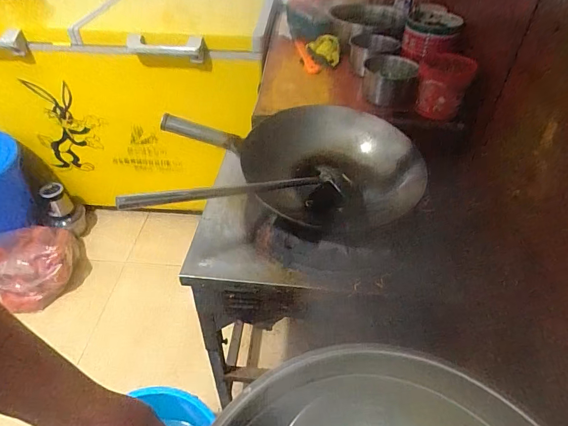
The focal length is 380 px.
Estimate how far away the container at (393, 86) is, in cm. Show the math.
Edges: (362, 83), (418, 83)
Physical span ~ 15.0 cm
Span in pixels = 418 - 362 = 56 px
Distance = focal length * physical span / span in pixels = 380 * 15.0 / 56 = 101.8 cm
